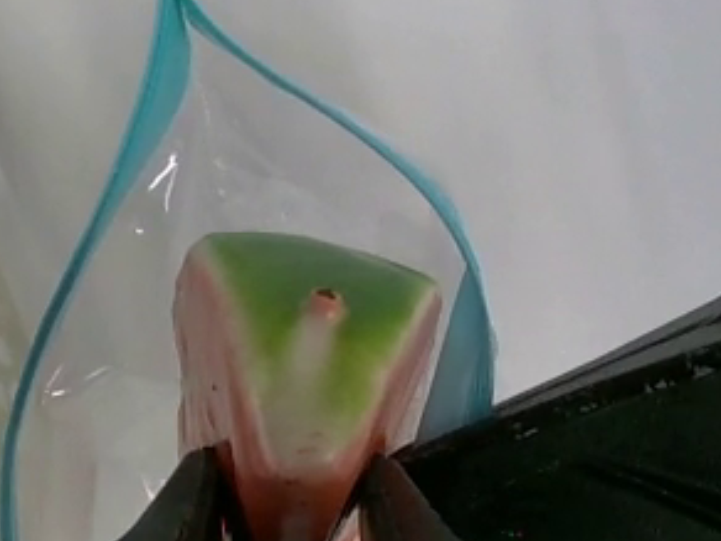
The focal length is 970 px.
Of the surface at (524, 411) and the surface at (50, 65), the camera is farther from the surface at (50, 65).
From the look of it, the surface at (213, 6) is 0.336 meters from the camera.
Of the surface at (697, 55) and the surface at (225, 468), the one farther from the camera is the surface at (697, 55).
In camera coordinates, the surface at (235, 463) has a depth of 0.129 meters.
